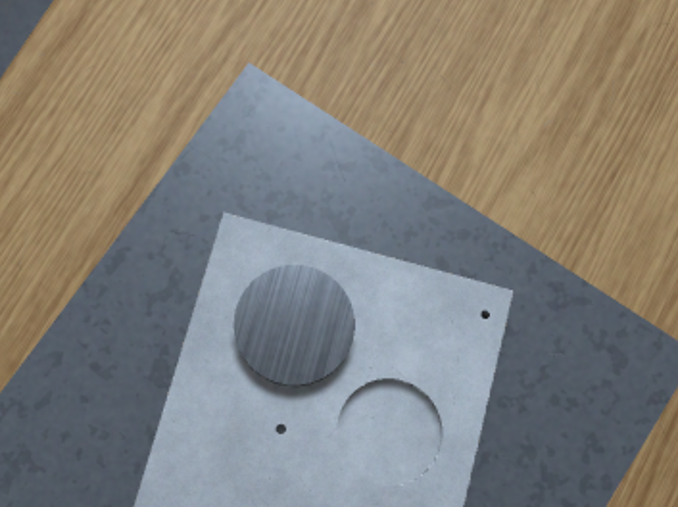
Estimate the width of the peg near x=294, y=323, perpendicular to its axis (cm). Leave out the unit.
5
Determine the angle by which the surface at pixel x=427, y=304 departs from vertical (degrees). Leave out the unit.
90
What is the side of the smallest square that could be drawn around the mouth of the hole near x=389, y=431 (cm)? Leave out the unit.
5
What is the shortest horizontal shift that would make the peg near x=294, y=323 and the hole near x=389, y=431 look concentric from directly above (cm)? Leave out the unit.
6
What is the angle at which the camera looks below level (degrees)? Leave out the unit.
77
